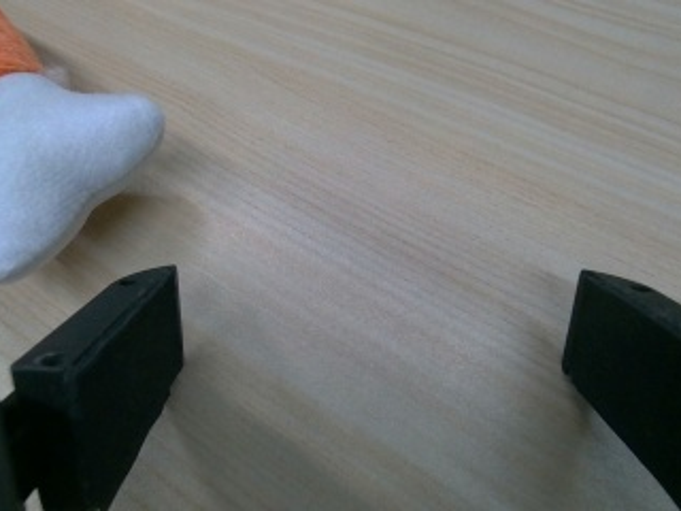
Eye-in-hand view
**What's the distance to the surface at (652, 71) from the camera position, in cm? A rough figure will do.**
about 15 cm

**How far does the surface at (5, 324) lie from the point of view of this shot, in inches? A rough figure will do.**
about 4 in

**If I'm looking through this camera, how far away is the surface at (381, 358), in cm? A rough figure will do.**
about 10 cm

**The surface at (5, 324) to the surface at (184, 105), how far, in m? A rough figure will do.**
about 0.08 m

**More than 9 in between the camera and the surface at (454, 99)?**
no

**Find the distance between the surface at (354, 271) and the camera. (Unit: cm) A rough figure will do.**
about 11 cm

